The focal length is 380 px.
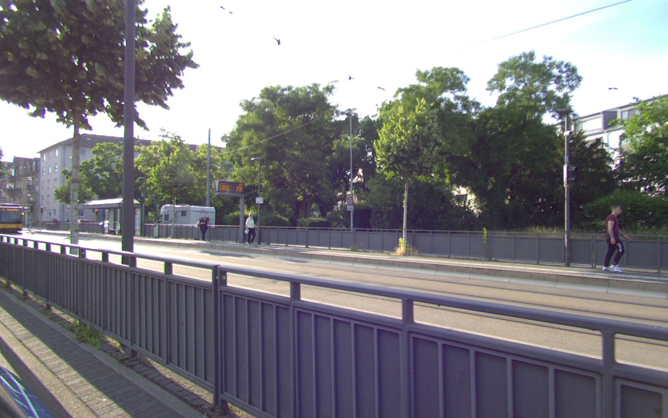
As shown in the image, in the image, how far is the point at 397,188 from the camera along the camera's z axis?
24235 millimetres

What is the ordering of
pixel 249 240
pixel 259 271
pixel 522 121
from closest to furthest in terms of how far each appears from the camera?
1. pixel 259 271
2. pixel 249 240
3. pixel 522 121

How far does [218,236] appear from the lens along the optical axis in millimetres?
23040

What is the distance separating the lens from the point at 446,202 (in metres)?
29.3

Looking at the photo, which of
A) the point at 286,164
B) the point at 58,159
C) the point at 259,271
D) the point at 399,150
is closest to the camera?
the point at 259,271

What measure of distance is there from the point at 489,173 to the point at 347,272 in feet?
56.9

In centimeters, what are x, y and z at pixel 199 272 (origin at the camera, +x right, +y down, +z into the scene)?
(-415, 189, 1147)

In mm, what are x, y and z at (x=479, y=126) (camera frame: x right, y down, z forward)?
(8644, -4770, 22661)

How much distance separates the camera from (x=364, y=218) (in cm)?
2808

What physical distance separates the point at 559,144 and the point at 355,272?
20.2 metres

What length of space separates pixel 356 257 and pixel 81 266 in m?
8.31

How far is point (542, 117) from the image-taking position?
2090 centimetres

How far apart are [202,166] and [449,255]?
38.1m

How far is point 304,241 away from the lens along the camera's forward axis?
60.1 feet

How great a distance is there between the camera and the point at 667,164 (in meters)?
22.2

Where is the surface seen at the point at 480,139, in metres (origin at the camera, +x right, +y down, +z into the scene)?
(9.22, -4.28, 24.01)

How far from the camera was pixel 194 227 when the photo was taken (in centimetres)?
2324

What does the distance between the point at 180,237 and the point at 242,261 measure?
12.9 metres

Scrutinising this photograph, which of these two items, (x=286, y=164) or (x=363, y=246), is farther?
(x=286, y=164)

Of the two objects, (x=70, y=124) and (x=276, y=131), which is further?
(x=276, y=131)

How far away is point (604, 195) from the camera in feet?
77.6

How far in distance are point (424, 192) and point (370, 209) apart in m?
4.87

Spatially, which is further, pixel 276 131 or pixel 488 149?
pixel 276 131
